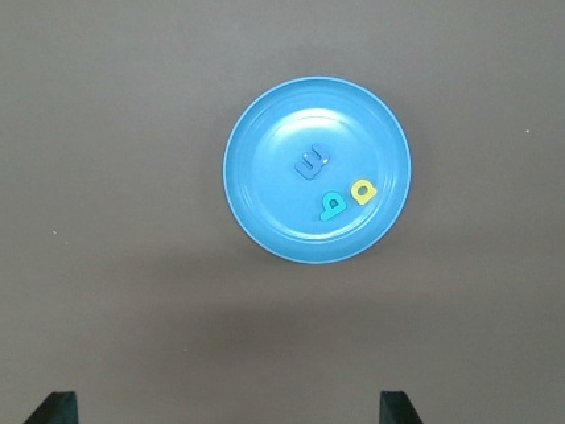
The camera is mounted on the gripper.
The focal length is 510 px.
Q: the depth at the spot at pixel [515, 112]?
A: 22.1 in
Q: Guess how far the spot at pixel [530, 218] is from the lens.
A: 22.8 in
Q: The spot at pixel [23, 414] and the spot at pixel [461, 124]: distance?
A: 24.1 in
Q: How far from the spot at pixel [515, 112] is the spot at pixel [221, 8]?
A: 13.2 in
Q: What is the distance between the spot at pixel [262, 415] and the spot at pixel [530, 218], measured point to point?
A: 15.0 in
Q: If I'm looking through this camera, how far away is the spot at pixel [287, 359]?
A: 23.6 in
